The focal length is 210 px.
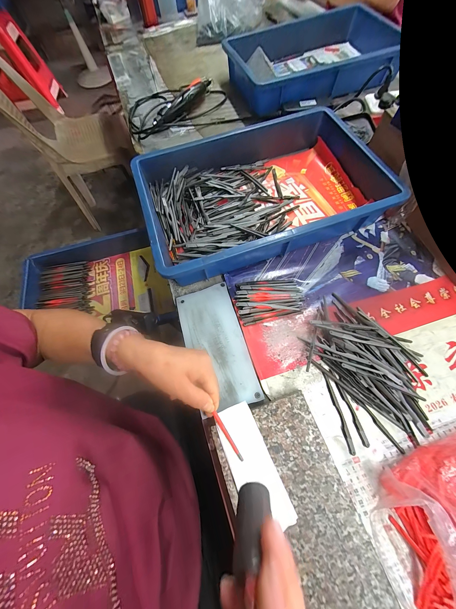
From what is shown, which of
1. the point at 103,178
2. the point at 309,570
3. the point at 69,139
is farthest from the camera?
the point at 103,178

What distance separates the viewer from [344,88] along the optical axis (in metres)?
0.55

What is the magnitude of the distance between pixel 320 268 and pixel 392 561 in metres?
0.39

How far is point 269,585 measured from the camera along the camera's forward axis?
0.323 ft

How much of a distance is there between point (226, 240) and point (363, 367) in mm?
305

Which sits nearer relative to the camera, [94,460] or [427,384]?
[94,460]

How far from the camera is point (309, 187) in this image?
1.487 feet

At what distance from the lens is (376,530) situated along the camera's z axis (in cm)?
24.6

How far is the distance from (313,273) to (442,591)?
39.8 centimetres

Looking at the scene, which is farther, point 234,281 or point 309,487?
point 234,281

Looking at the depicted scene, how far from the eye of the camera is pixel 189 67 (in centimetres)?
68.5

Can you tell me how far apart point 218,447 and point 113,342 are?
7.41 inches

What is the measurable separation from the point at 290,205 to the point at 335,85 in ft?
1.30

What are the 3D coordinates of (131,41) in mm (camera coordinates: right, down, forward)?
(-369, -1008, 797)

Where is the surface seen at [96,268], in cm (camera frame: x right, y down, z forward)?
(-39.4, -10.7, 62.2)

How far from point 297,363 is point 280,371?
3.1cm

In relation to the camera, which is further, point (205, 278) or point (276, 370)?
point (205, 278)

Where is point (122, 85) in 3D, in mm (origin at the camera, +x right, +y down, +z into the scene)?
(-341, -710, 675)

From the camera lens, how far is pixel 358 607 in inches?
8.25

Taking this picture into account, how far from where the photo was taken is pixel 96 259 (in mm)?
623

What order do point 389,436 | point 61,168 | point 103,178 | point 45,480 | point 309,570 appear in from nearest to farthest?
point 45,480, point 309,570, point 389,436, point 61,168, point 103,178

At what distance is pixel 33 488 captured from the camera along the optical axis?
0.573 ft

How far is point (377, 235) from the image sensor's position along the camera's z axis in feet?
1.32
